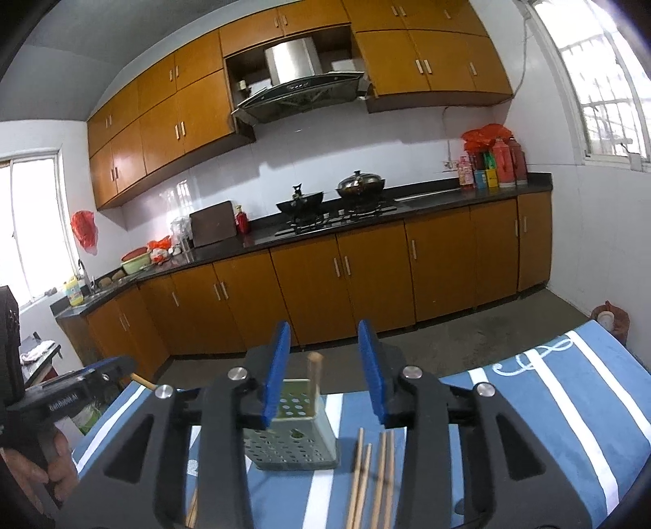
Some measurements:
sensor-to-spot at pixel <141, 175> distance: 1.47 m
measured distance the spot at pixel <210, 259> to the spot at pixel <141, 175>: 0.99 m
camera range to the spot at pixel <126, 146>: 1.39 m
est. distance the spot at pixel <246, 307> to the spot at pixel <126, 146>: 1.68 m
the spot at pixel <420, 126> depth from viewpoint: 1.61 m
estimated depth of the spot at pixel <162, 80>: 1.22 m
